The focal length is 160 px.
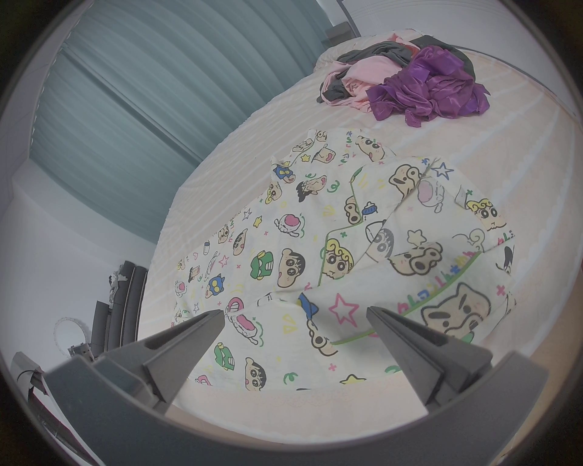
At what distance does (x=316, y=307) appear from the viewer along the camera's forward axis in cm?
12.7

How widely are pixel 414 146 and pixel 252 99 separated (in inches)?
55.74

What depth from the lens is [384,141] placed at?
0.706ft

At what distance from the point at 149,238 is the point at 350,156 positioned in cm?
267.8

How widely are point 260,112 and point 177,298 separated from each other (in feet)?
3.402

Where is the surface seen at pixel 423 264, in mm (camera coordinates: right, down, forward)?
(99, 23, 95)

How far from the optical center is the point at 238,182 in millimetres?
444

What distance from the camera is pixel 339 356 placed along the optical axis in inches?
4.49

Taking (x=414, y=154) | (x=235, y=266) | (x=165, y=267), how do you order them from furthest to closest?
(x=165, y=267) > (x=235, y=266) > (x=414, y=154)

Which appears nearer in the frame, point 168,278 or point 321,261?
point 321,261

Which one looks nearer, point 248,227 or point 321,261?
point 321,261

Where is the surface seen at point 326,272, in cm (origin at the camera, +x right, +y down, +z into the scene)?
(3.9, 4.3, 16.7)

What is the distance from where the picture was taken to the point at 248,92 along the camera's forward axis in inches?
39.22

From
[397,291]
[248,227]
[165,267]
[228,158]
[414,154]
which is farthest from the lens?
[228,158]

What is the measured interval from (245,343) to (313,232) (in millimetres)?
177

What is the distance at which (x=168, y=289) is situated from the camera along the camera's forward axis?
0.429m

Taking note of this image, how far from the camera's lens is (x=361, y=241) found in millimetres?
169

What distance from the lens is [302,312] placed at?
152mm

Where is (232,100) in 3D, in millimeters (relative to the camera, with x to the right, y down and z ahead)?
(-485, -1105, 1016)

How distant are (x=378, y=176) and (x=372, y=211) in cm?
4.6

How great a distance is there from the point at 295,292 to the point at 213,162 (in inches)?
36.18

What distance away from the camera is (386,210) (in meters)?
0.162

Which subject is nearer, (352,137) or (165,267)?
(352,137)
